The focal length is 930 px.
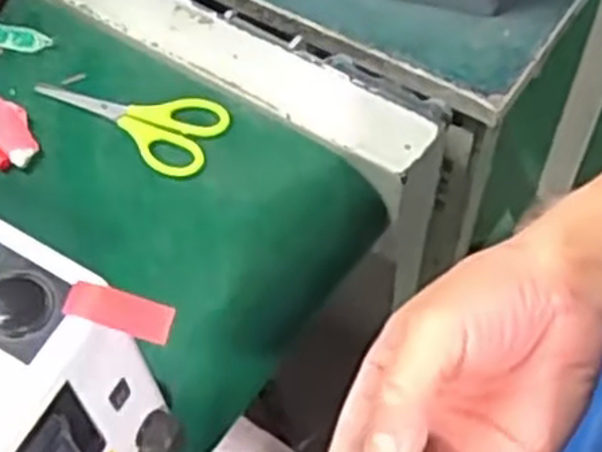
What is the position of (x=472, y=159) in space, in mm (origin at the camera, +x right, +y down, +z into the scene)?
(120, -47, 665)

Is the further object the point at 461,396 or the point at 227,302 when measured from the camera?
the point at 227,302

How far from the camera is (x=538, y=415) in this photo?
0.321 m

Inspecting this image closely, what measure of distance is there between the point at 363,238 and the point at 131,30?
0.211 m

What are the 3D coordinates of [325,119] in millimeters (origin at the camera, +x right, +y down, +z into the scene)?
(15, -65, 567)

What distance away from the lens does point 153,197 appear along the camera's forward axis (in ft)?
1.787

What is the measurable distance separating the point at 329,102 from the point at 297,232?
0.308 ft

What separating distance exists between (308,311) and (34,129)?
20.8cm

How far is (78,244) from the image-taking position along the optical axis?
51.9cm

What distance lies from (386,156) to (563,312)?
0.790 feet

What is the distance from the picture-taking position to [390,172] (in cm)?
54.8

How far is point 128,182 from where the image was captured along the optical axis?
0.552 m

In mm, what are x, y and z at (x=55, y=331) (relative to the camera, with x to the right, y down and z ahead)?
(-91, 39, 341)

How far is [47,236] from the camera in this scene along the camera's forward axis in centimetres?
52.4

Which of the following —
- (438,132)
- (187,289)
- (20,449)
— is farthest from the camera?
(438,132)

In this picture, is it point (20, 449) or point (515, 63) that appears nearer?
point (20, 449)

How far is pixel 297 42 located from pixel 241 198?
13.7cm

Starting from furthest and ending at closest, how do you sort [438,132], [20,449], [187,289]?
1. [438,132]
2. [187,289]
3. [20,449]

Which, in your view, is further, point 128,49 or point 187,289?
point 128,49

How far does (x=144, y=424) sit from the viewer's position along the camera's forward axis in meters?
0.431

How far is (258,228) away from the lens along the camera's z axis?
53.0 centimetres

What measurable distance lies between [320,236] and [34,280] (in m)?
0.218

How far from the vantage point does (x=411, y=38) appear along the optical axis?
0.627 meters
